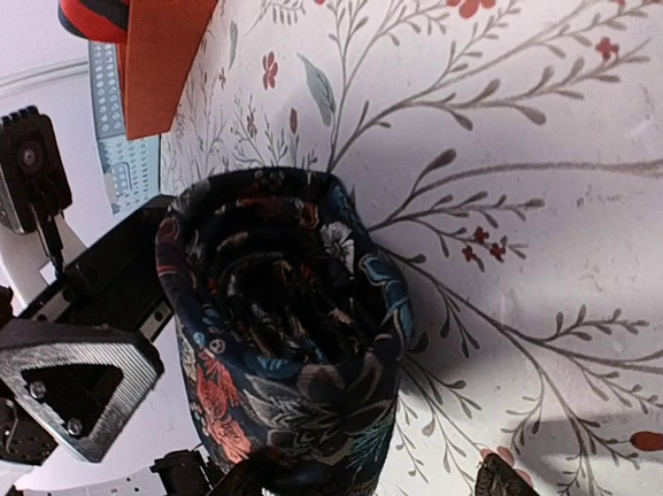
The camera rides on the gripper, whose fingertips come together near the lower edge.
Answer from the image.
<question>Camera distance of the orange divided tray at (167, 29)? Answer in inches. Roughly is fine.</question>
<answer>about 7 in</answer>
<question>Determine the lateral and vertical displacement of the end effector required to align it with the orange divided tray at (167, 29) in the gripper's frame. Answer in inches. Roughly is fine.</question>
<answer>left 5 in and up 6 in</answer>
